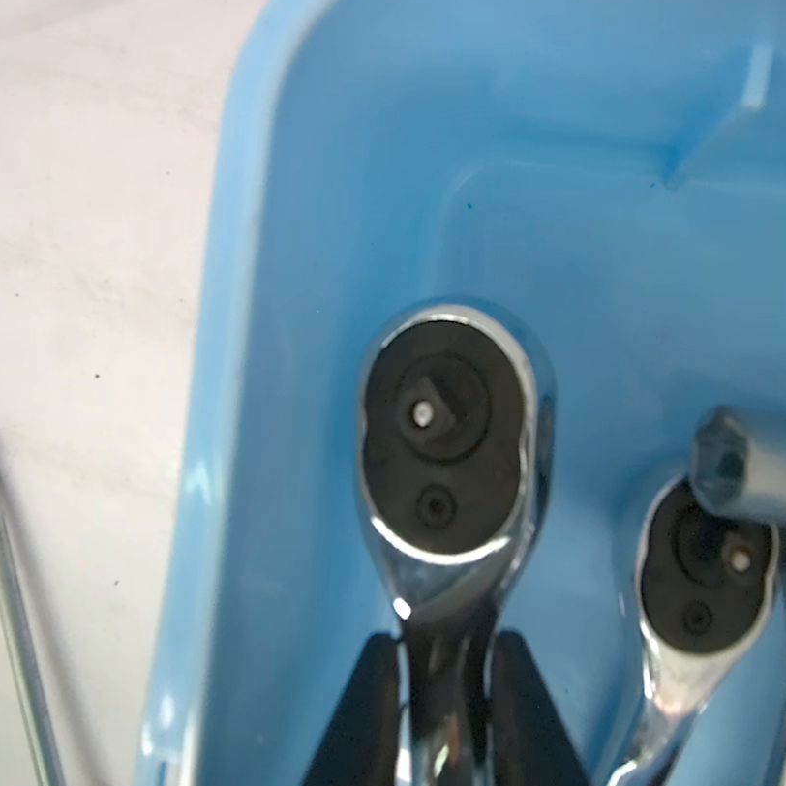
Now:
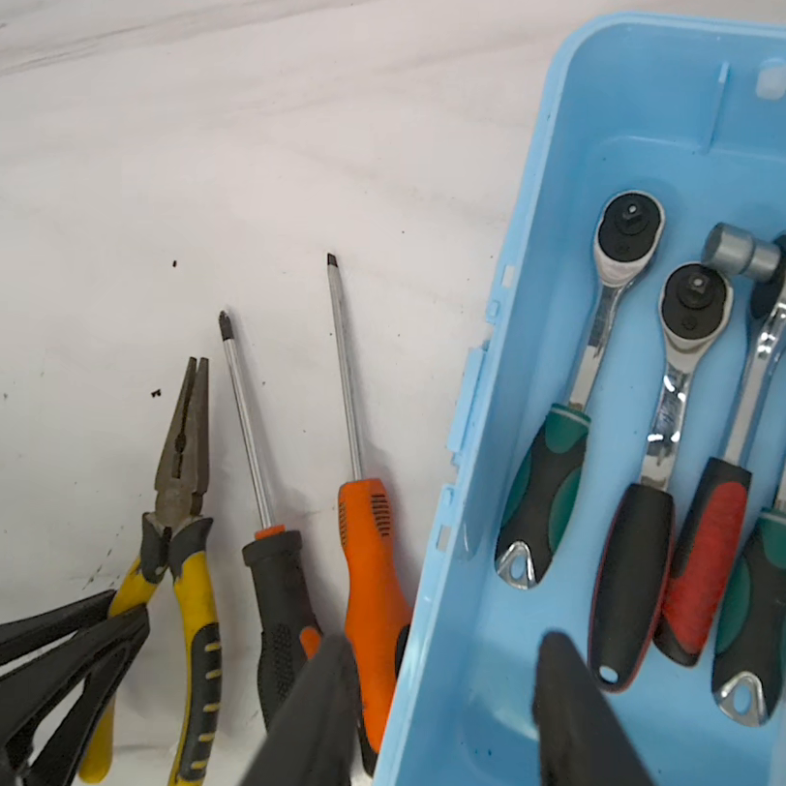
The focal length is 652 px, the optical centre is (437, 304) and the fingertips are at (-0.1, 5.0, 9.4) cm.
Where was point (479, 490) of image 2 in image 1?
out of view
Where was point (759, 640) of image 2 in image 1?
out of view
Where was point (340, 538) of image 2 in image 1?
out of view
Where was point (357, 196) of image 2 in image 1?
[3, 304]
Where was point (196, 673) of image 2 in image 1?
out of view
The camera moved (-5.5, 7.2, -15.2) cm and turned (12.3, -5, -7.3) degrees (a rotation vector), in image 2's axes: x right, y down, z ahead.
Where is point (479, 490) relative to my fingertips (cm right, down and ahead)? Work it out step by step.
In image 1: out of view, so can't triangulate
Depth ≈ 21.9 cm
Right of the camera ≈ 1.4 cm
Down from the camera ≈ 5.9 cm
From the fingertips = (right, down, depth) - fingertips = (1.4, 5.9, 21.9) - (-0.1, 5.0, 9.4) = (1.5, 0.9, 12.5) cm
Between the fingers? no
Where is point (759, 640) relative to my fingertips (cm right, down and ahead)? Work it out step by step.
In image 1: out of view, so can't triangulate
Depth ≈ 21.6 cm
Right of the camera ≈ 10.7 cm
Down from the camera ≈ 10.5 cm
From the fingertips = (right, down, depth) - fingertips = (10.7, 10.5, 21.6) - (-0.1, 5.0, 9.4) = (10.8, 5.5, 12.2) cm
Between the fingers? no
